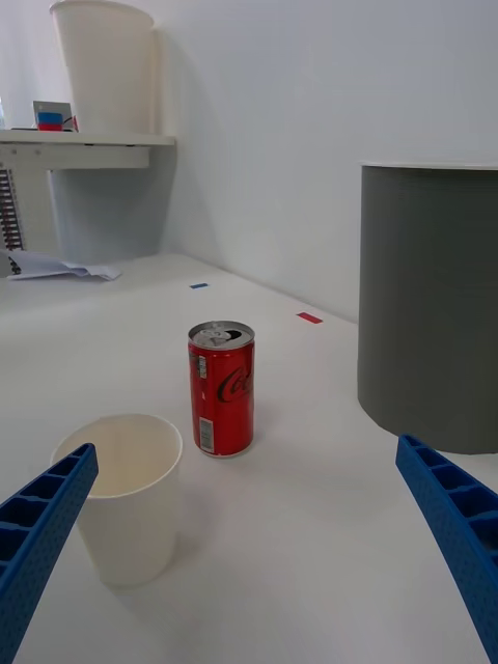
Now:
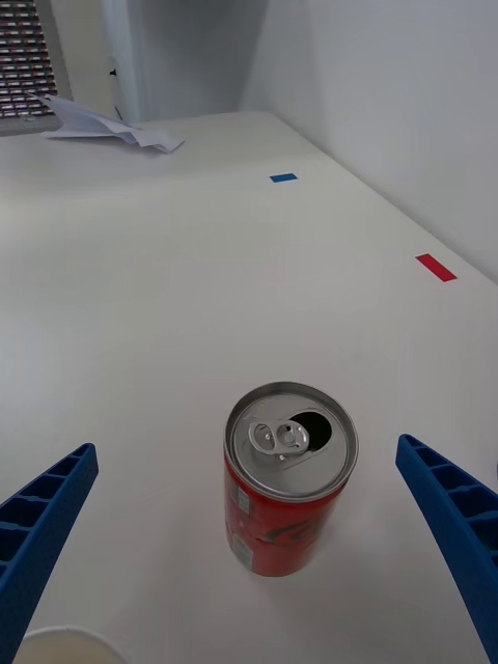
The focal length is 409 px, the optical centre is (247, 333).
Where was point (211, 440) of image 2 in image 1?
[176, 410]
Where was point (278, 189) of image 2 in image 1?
[196, 292]
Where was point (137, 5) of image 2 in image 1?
[65, 200]
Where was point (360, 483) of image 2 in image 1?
[276, 414]
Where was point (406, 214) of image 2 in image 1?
[286, 296]
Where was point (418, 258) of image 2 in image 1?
[298, 315]
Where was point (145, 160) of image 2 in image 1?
[94, 285]
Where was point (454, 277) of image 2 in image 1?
[322, 321]
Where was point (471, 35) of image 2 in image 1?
[294, 190]
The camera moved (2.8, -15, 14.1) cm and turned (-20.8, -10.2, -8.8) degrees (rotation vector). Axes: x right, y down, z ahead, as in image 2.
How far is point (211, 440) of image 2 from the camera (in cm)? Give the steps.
In image 1: (176, 410)
Lens distortion: small
Without the rotation = (176, 410) rotated by (20.8, 10.2, 8.8) degrees = (251, 254)
Shift in y = 254 - 440 = -186 px
Pixels from centre = 254 - 333 = -79 px
Depth = (focal length · move down - pixels from centre · move ahead) / shift = (409 · (-15) - (-79) · 14.1) / (-186) = (-6135 - (-1113.9)) / (-186) = -5021.1 / (-186) = 27.0 cm
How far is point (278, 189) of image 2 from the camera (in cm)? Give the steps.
In image 1: (196, 292)
Lens distortion: small
Without the rotation = (196, 292) rotated by (20.8, 10.2, 8.8) degrees = (288, 127)
Shift in y = 127 - 189 = -62 px
Pixels from centre = 127 - 333 = -206 px
Depth = (focal length · move down - pixels from centre · move ahead) / shift = (409 · (-15) - (-206) · 14.1) / (-62) = (-6135 - (-2904.6)) / (-62) = -3230.4 / (-62) = 52.1 cm
